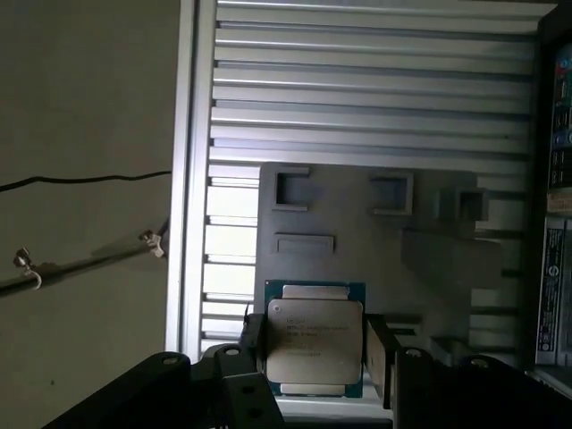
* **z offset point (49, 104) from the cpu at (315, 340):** 102.1 centimetres
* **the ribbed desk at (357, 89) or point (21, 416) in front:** the ribbed desk at (357, 89)
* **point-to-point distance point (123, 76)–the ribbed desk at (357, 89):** 108.6 centimetres
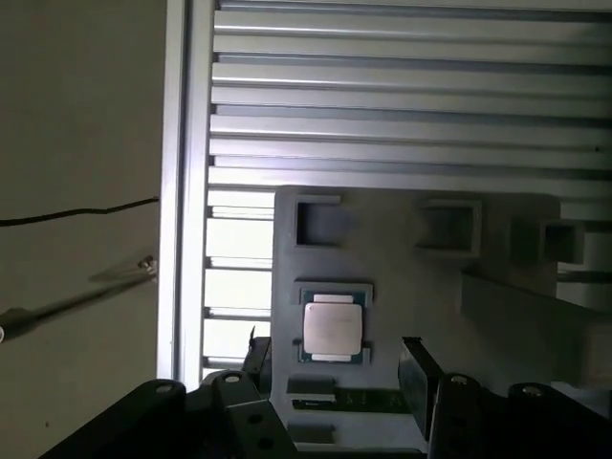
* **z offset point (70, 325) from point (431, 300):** 84.6 centimetres
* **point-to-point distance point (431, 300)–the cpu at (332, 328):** 8.0 centimetres
